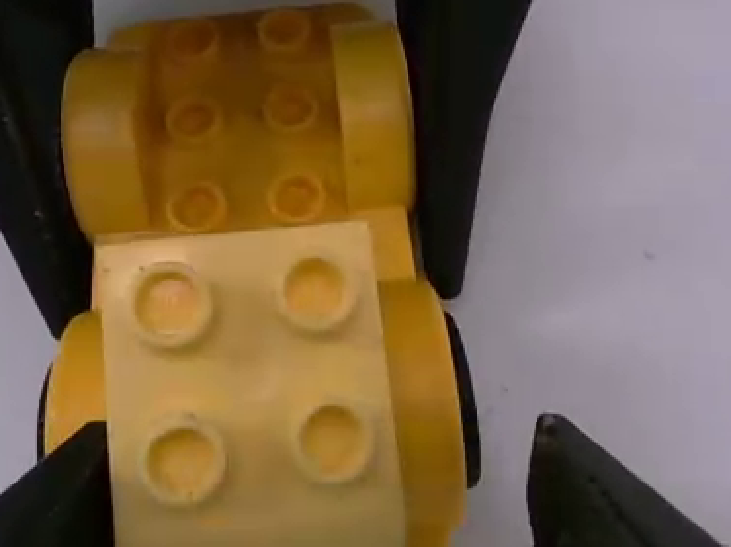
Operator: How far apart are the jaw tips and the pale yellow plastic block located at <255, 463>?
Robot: approx 1.1 cm
